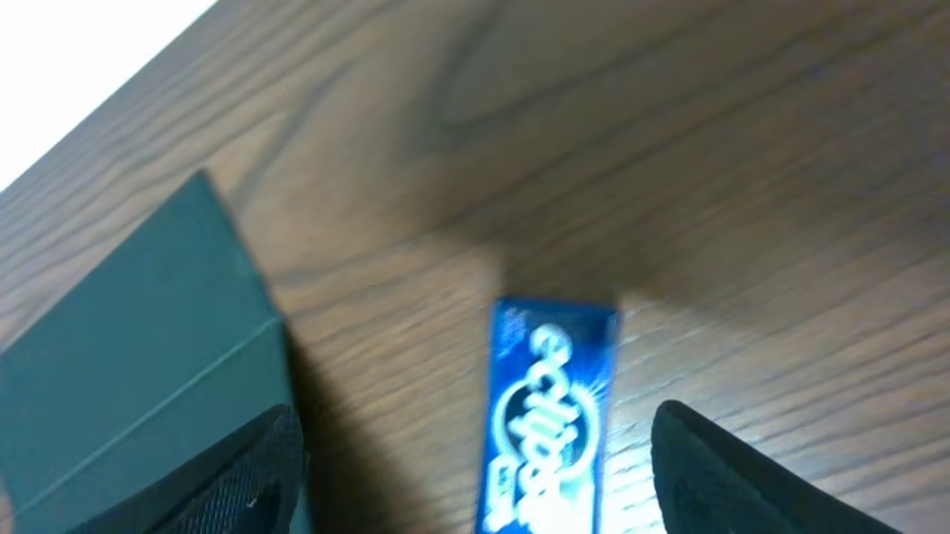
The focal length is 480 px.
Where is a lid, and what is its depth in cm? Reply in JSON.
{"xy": [134, 370], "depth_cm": 22.7}
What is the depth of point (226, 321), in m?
0.209
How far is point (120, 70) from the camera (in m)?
0.230
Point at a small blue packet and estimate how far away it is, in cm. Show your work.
Location: (548, 416)
Endpoints: (485, 414), (607, 424)
Span in the image = √((607 - 485)² + (424 - 414)²) = 122 px
Real span ≈ 3.6 cm
Depth = focal length · real span / span in the image = 480 · 3.6 / 122 = 14.2 cm
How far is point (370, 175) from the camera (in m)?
0.189
